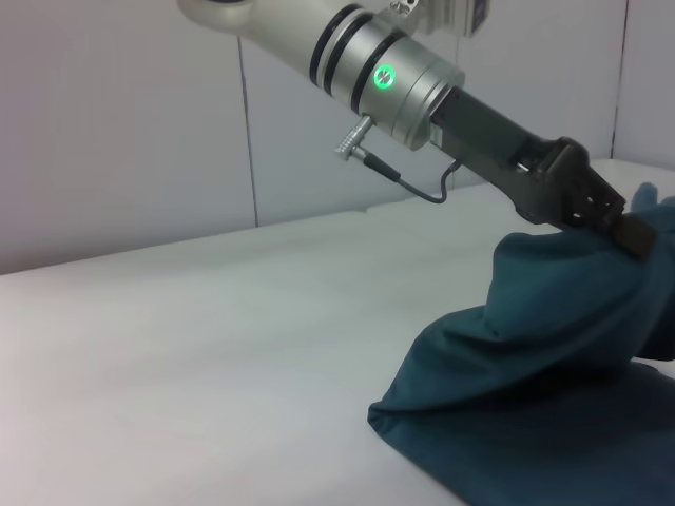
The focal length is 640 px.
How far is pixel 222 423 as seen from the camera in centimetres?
50.4

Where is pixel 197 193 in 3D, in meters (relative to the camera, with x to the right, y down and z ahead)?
(-0.217, -0.092, 0.954)

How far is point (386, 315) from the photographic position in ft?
2.224

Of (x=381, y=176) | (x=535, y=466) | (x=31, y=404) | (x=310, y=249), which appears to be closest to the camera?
(x=535, y=466)

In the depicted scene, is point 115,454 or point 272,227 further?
point 272,227

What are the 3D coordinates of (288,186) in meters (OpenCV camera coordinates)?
(-0.088, -0.110, 1.017)

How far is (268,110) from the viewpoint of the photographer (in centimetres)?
96.2

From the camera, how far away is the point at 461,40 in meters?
1.064

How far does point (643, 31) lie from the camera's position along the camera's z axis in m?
1.166

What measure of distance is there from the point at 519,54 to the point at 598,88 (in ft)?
0.691

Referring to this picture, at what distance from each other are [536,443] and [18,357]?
478mm

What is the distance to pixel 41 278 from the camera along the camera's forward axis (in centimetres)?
81.8

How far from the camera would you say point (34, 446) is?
1.593 feet

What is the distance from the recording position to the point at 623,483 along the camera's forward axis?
0.421 m

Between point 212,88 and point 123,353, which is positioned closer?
point 123,353

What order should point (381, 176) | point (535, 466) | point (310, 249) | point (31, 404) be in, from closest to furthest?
point (535, 466) < point (31, 404) < point (310, 249) < point (381, 176)

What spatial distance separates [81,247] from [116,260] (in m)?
0.067

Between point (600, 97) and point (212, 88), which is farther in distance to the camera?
point (600, 97)

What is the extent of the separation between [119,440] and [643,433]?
389 millimetres

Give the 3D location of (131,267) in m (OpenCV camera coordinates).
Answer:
(-0.281, 0.016, 0.849)

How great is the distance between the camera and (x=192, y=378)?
57.0cm

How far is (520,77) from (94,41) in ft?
2.328

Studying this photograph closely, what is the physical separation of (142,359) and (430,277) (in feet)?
1.137
